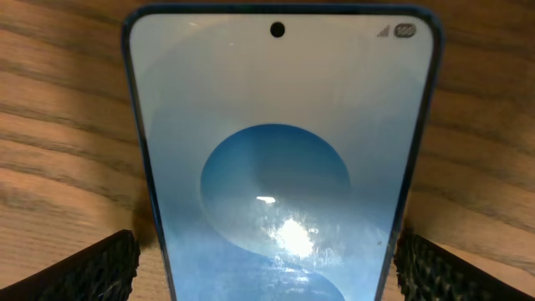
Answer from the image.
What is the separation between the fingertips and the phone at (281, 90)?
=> ~55 mm
